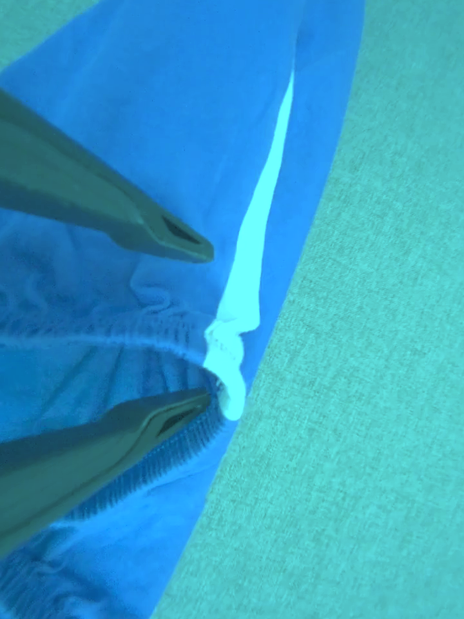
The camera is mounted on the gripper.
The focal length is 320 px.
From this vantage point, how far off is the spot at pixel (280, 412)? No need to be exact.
about 138 mm
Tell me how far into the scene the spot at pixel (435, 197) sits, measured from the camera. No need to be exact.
about 163 mm
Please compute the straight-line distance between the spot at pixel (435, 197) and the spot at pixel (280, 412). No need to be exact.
about 135 mm
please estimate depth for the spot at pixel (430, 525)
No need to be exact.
about 157 mm
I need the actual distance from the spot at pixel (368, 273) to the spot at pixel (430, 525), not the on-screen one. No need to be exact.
about 132 mm
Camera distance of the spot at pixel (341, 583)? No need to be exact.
about 142 mm
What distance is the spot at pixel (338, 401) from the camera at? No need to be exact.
about 145 mm
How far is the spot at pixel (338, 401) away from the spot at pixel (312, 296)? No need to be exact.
about 50 mm
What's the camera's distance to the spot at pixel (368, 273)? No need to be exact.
about 152 mm
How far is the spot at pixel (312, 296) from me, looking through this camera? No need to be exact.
about 144 mm
